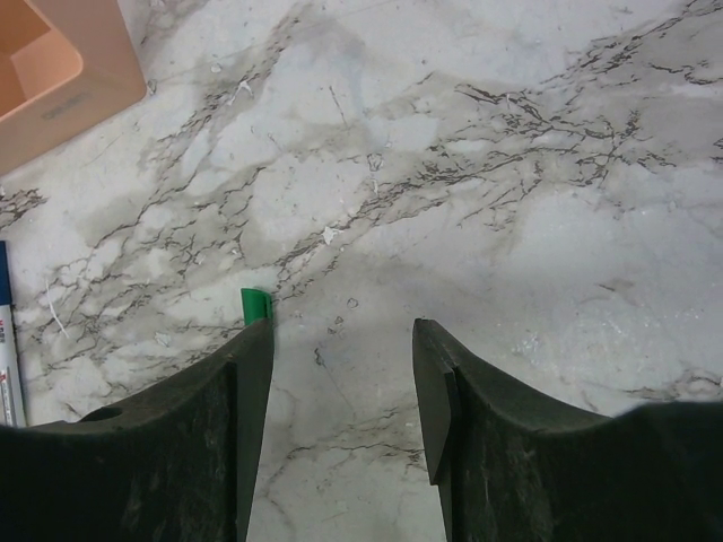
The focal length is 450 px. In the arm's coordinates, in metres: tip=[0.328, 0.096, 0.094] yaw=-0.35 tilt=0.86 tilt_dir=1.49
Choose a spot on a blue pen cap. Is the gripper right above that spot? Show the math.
Blue pen cap: at (6, 296)
Spot straight below the gripper: (393, 300)
Gap right in the image ≈ -0.254 m
Gap up in the image ≈ -0.003 m
Image right, in the arm's axes = (cos(yaw), sin(yaw)) = (cos(-0.35), sin(-0.35)) = (0.939, -0.343)
Image up, in the arm's axes = (-sin(yaw), cos(yaw)) = (0.343, 0.939)
Move = gap right × image right + gap up × image up = -0.254 × (0.939, -0.343) + (-0.003) × (0.343, 0.939) = (-0.240, 0.084) m
New position = tip + move = (0.328, 0.096) + (-0.240, 0.084) = (0.088, 0.180) m
Length of the move = √((-0.240)² + 0.084²) = 0.254 m
Lined up (within 0.02 m)? 0.254 ≥ 0.02, so no
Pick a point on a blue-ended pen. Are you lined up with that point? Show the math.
Blue-ended pen: at (11, 392)
Spot straight below the gripper: (393, 300)
Gap right in the image ≈ -0.254 m
Gap up in the image ≈ -0.067 m
Image right, in the arm's axes = (cos(yaw), sin(yaw)) = (cos(-0.35), sin(-0.35)) = (0.939, -0.343)
Image up, in the arm's axes = (-sin(yaw), cos(yaw)) = (0.343, 0.939)
Move = gap right × image right + gap up × image up = -0.254 × (0.939, -0.343) + (-0.067) × (0.343, 0.939) = (-0.261, 0.024) m
New position = tip + move = (0.328, 0.096) + (-0.261, 0.024) = (0.067, 0.120) m
Length of the move = √((-0.261)² + 0.024²) = 0.262 m
Lined up (within 0.02 m)? 0.262 ≥ 0.02, so no
